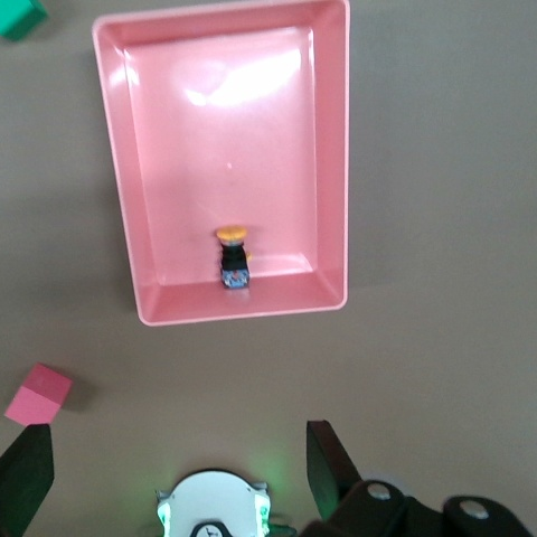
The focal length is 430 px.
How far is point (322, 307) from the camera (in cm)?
50.1
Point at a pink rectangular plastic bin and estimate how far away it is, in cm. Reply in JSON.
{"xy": [226, 94], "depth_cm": 51.0}
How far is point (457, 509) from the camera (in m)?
0.095
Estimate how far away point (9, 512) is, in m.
0.118
